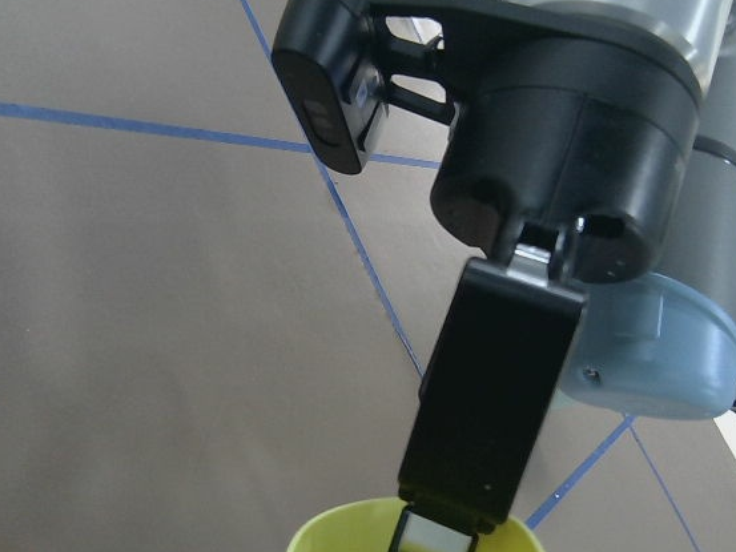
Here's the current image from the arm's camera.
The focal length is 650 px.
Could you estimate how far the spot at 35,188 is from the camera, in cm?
40.0 centimetres.
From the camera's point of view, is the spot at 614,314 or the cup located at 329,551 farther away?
The spot at 614,314.
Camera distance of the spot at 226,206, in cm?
49.5 centimetres.
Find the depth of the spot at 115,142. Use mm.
456 millimetres.
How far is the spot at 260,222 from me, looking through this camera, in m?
0.511 metres.
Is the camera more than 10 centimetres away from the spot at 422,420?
Yes.
